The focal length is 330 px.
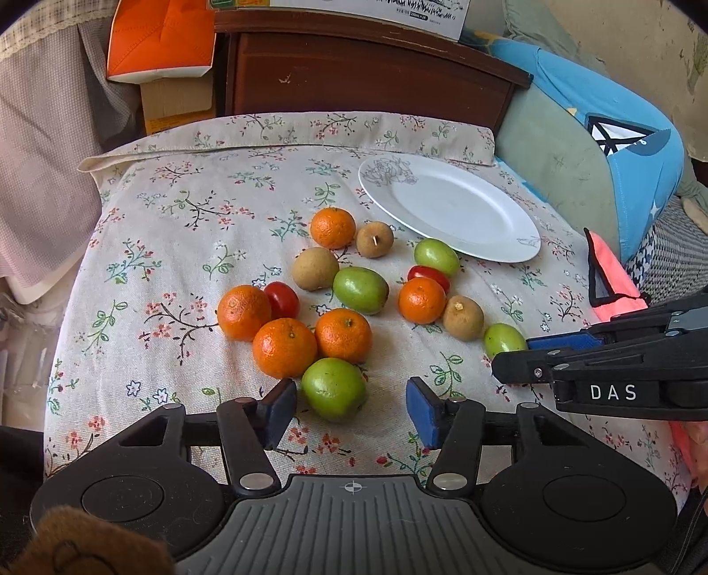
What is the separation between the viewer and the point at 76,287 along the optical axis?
0.180 metres

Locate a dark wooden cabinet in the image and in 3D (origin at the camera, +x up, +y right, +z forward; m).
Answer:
(362, 75), at (0.309, 0.010, 0.366)

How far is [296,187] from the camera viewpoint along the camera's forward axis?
0.299m

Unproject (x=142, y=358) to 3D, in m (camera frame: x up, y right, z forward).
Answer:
(-0.030, -0.121, 0.159)

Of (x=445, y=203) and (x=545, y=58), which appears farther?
(x=545, y=58)

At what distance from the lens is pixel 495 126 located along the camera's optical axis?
49.1cm

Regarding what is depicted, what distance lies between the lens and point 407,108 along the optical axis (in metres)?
0.421

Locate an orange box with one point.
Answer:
(158, 40)

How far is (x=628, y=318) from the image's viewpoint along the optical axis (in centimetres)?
14.7

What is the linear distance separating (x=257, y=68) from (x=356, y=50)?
0.421 ft

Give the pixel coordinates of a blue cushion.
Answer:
[619,145]

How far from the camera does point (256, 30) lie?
26.9 cm

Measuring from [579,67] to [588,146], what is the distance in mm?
145

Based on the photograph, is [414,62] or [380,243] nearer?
[380,243]

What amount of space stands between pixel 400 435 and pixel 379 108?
428mm

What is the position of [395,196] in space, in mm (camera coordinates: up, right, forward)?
(107, 40, 310)

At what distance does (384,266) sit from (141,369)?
0.181m

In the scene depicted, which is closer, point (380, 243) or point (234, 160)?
point (380, 243)

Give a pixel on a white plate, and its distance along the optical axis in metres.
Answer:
[452, 212], 0.317 metres

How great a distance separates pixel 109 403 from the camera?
0.138 metres

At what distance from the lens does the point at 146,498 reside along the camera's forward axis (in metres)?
0.047
